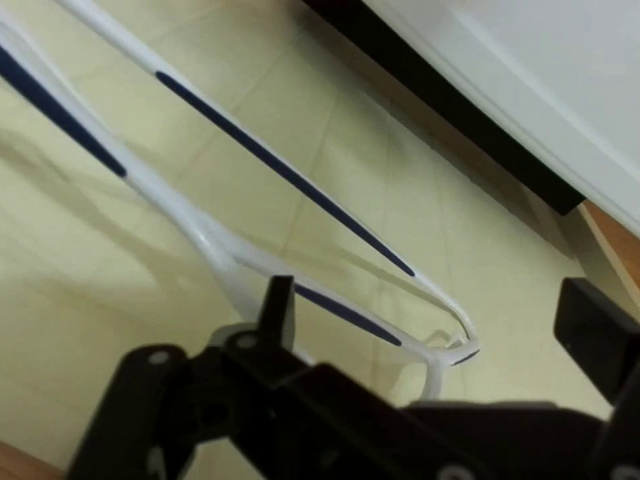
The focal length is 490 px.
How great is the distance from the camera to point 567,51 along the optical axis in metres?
0.542

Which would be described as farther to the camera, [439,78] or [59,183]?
[439,78]

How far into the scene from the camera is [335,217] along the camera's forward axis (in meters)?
0.424

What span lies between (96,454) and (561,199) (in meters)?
0.838

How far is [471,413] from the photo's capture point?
90mm

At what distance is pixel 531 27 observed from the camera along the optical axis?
536 mm

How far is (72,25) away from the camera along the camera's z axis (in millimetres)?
375

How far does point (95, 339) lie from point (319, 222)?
21.9 centimetres

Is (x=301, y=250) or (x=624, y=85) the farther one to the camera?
(x=624, y=85)

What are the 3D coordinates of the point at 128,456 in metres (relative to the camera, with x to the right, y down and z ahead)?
(-0.031, 0.035, 0.080)

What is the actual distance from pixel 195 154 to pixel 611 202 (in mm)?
533

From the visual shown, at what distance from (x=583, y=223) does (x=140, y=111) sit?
0.790 meters

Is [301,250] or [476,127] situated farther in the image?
[476,127]

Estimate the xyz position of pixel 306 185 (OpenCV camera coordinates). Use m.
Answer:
(-0.012, -0.046, 0.419)

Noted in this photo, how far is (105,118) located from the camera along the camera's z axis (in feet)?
1.069

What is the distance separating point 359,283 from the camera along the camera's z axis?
1.244 ft

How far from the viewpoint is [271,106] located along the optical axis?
19.62 inches
